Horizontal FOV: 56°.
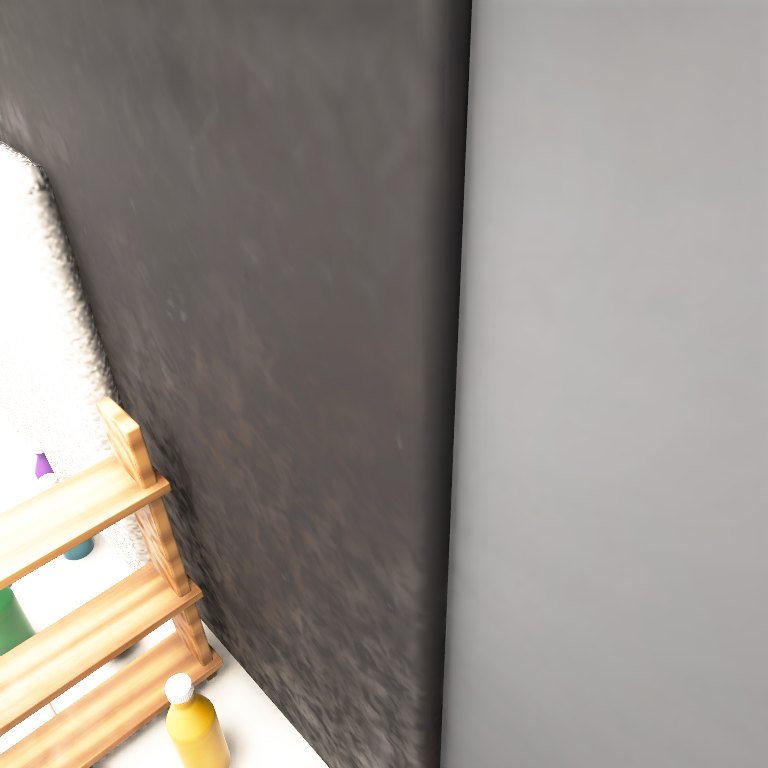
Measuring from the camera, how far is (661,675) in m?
0.443

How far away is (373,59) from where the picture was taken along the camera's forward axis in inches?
14.00

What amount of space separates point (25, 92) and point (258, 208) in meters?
0.405

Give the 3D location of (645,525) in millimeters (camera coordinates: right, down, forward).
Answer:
(143, 77, 396)

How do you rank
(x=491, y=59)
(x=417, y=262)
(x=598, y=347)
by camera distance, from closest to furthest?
(x=491, y=59) → (x=598, y=347) → (x=417, y=262)

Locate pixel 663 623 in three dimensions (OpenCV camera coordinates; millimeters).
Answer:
(162, 139, 421)

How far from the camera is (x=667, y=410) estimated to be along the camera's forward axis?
1.149 ft

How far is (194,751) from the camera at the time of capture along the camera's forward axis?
97.4 centimetres

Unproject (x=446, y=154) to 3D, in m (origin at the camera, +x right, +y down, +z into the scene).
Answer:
(0.031, -0.115, 0.362)

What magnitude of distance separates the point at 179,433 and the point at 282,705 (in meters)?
0.495

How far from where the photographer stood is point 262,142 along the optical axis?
1.508 feet

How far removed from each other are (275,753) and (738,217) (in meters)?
1.047

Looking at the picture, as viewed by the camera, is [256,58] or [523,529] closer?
[256,58]

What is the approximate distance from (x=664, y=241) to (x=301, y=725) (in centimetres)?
97.4

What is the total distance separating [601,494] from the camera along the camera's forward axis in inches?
16.17

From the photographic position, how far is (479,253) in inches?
15.62

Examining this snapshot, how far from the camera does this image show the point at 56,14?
1.969ft

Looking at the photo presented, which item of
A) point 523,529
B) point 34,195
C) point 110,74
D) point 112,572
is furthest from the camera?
point 112,572

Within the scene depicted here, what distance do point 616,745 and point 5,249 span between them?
824 mm

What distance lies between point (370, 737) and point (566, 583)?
488 mm

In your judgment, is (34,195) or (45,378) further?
(45,378)

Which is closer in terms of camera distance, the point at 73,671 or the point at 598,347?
the point at 598,347

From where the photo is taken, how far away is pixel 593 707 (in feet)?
1.689
